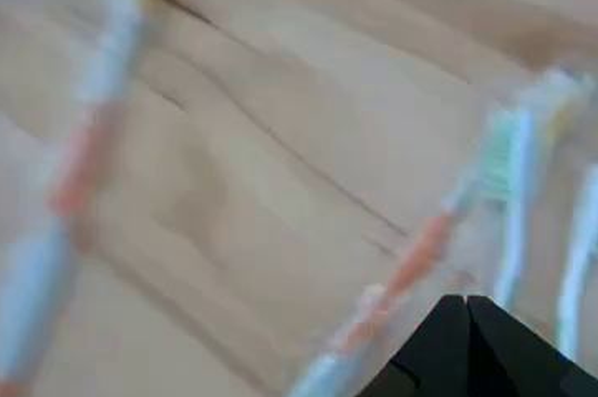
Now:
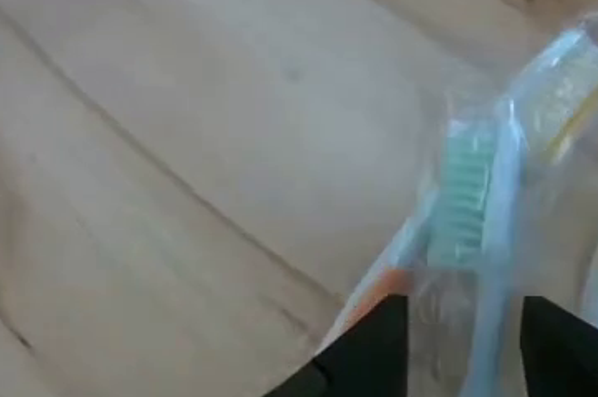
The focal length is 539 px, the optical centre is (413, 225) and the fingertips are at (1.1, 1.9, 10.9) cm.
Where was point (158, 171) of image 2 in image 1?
[302, 164]
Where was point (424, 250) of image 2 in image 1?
[471, 196]
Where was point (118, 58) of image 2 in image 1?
[280, 101]
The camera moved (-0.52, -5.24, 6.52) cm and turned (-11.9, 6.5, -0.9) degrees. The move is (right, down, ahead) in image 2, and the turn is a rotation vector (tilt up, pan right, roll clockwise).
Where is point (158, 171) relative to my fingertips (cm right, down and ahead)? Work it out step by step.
Match in image 1: (302, 164)
Lens distortion: small
Without the rotation = (302, 164) rotated by (11.9, -6.5, 0.9) degrees = (231, 40)
Parallax in y = 40 − 171 = -131 px
Pixels from centre = 40 − 225 = -185 px
Depth = (focal length × move down − pixels from centre × move ahead) ÷ parallax = (539 × (-5.24) − (-185) × 6.52) ÷ (-131) = (-2824.36 − (-1206.2)) ÷ (-131) = -1618.16 ÷ (-131) = 12.4 cm
Right of the camera = (x − centre x) × depth ÷ focal length = (158 − 413) × 12.4 ÷ 539 = -5.9 cm
Down from the camera = (y − centre y) × depth ÷ focal length = (171 − 225) × 12.4 ÷ 539 = -1.2 cm
Offset = (right, down, depth) − fingertips = (-5.9, -1.2, 12.4) − (1.1, 1.9, 10.9) = (-7.0, -3.1, 1.5) cm
Between the fingers? no
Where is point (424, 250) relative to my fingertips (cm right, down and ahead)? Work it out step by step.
Match in image 1: (471, 196)
Lens distortion: small
Without the rotation = (471, 196) rotated by (11.9, -6.5, 0.9) degrees = (412, 82)
Parallax in y = 82 − 250 = -168 px
Pixels from centre = 82 − 225 = -143 px
Depth = (focal length × move down − pixels from centre × move ahead) ÷ parallax = (539 × (-5.24) − (-143) × 6.52) ÷ (-168) = (-2824.36 − (-932.36)) ÷ (-168) = -1892 ÷ (-168) = 11.3 cm
Right of the camera = (x − centre x) × depth ÷ focal length = (424 − 413) × 11.3 ÷ 539 = 0.2 cm
Down from the camera = (y − centre y) × depth ÷ focal length = (250 − 225) × 11.3 ÷ 539 = 0.5 cm
Offset = (right, down, depth) − fingertips = (0.2, 0.5, 11.3) − (1.1, 1.9, 10.9) = (-0.9, -1.4, 0.4) cm
Between the fingers? maybe
